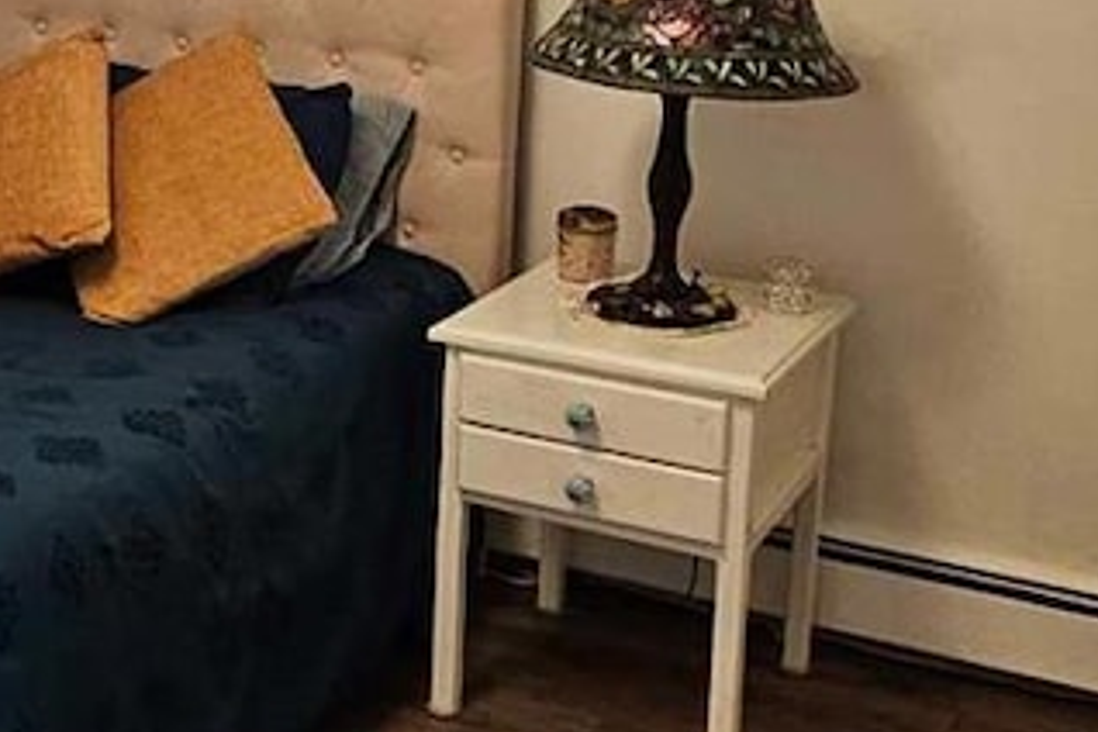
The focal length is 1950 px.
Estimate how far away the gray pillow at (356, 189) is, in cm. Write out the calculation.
Edges: (388, 96), (335, 283)
Real size ≈ 33.5 cm
Apparent size = √((388 − 335)² + (283 − 96)²) = 194 px
Distance = focal length × real size / apparent size = 1950 × 33.5 / 194 = 336.7 cm
